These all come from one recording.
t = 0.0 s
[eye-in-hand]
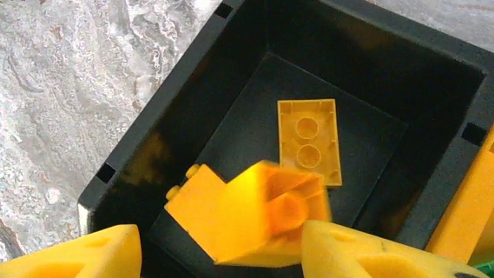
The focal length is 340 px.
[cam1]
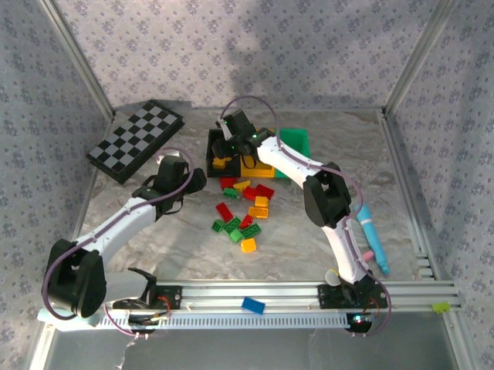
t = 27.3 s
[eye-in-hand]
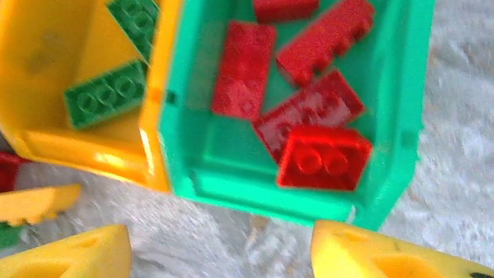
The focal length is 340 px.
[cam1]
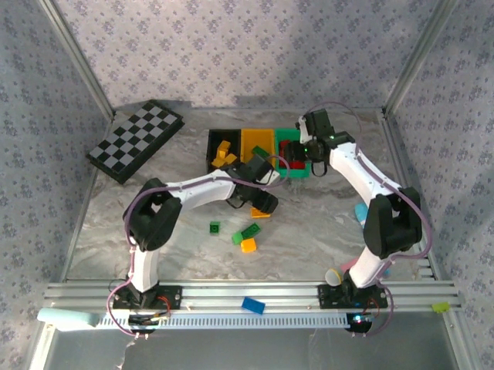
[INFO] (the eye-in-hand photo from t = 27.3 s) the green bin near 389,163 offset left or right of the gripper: 7.6 centimeters right
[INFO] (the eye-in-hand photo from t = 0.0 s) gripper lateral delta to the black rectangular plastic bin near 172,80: 2.1 centimeters left
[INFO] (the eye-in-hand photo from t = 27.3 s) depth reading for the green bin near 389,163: 15.1 centimeters
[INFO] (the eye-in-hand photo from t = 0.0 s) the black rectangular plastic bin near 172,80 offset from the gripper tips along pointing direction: 7.3 centimeters
